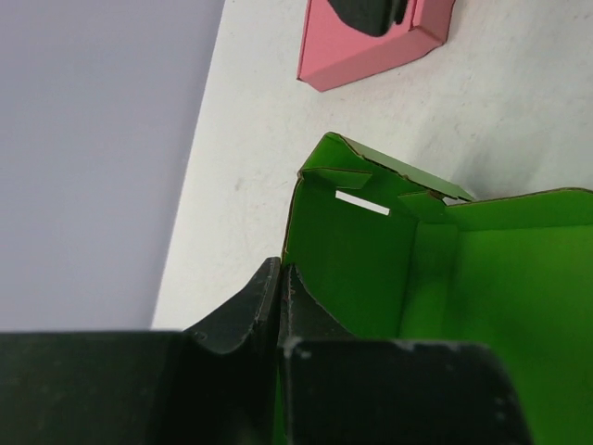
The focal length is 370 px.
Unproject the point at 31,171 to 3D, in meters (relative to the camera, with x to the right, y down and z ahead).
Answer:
(-0.434, -0.092, 0.596)

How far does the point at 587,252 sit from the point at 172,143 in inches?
26.53

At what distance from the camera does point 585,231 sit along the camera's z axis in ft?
0.390

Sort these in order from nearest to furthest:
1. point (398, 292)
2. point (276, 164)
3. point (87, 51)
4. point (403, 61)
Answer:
point (398, 292) < point (403, 61) < point (276, 164) < point (87, 51)

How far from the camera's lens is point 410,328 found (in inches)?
6.74

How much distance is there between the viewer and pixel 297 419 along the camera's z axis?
0.094 feet

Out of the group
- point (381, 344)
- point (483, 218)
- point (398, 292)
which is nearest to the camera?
point (381, 344)

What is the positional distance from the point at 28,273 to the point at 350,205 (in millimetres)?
729

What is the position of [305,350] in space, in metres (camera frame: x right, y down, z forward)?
(0.001, 0.011, 0.032)

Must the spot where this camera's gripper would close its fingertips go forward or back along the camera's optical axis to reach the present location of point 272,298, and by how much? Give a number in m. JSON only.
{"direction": "back", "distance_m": 0.049}

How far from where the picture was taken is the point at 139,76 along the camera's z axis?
610mm

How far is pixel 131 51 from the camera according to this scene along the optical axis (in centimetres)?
58.8

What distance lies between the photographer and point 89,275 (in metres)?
0.722

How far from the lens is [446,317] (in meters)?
0.163

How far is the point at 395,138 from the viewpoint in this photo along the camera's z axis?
0.233 meters

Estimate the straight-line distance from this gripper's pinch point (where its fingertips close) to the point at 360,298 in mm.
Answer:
40

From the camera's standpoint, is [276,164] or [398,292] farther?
[276,164]

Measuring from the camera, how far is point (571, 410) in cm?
12.2

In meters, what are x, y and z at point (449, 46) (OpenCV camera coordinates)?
(0.088, -0.101, 0.203)

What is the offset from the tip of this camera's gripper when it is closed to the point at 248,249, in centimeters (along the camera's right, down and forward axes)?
(-4.6, 0.9, 25.7)

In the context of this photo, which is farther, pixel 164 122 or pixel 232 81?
pixel 164 122

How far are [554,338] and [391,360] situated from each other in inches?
5.09

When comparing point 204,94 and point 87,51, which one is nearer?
point 87,51

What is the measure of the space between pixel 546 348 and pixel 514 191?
70mm

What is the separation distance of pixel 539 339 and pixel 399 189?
0.077m

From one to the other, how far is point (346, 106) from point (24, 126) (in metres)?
0.548

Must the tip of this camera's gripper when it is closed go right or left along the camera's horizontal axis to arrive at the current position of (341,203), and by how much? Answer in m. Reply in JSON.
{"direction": "right", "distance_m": 0.025}
